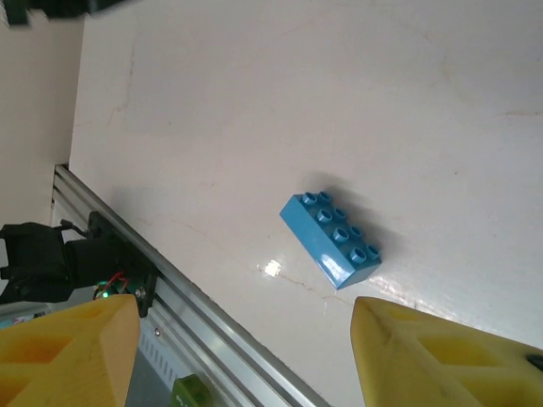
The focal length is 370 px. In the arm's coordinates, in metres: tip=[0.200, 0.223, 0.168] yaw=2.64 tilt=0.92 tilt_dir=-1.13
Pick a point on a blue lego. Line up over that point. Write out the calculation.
Blue lego: at (334, 242)
Where the gripper would land: (454, 247)
Error right in the image ≈ -0.056 m
Error up in the image ≈ -0.001 m
Image right, in the arm's axes = (cos(yaw), sin(yaw)) = (cos(2.64), sin(2.64)) = (-0.877, 0.481)
Image up, in the arm's axes = (-sin(yaw), cos(yaw)) = (-0.481, -0.877)
Move = error right * image right + error up * image up = -0.056 * (-0.877, 0.481) + (-0.001) * (-0.481, -0.877) = (0.050, -0.026) m
New position = tip + move = (0.200, 0.223) + (0.050, -0.026) = (0.250, 0.197) m
Length of the move = sqrt(0.050^2 + (-0.026)^2) = 0.056 m
Lined up already (within 0.02 m)? 0.056 >= 0.02, so no
